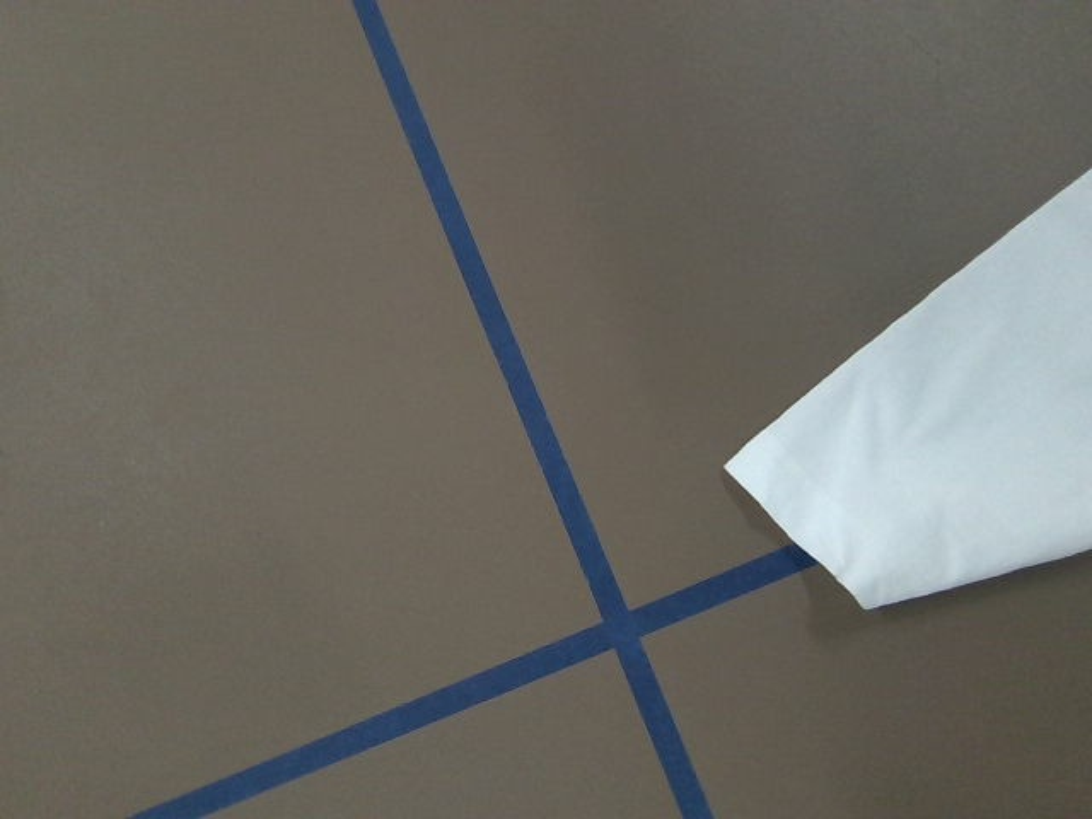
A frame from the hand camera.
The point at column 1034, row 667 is 0.00 m above the table.
